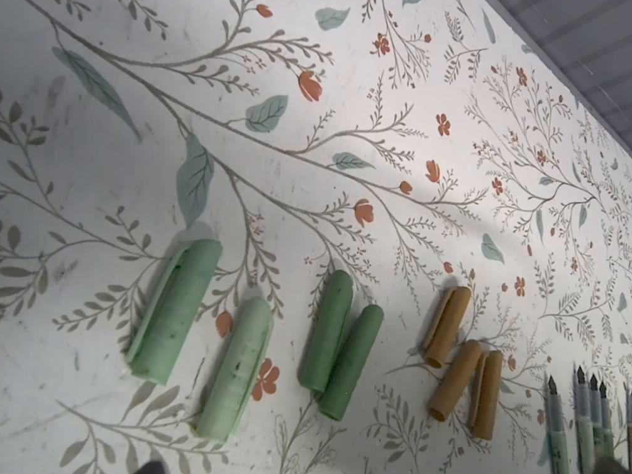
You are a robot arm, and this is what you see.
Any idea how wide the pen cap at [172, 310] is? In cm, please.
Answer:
1.9
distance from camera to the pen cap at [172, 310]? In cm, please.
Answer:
16.7
